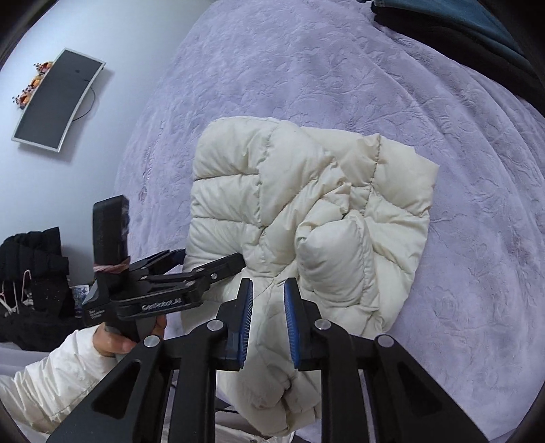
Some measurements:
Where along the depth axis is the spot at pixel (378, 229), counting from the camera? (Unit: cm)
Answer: 14 cm
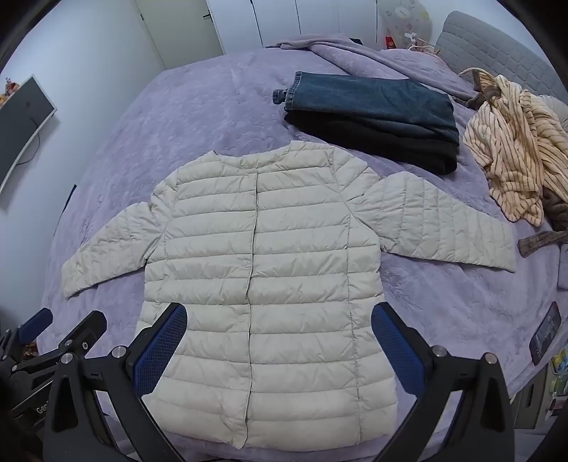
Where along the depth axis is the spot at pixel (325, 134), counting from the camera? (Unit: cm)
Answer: 46 cm
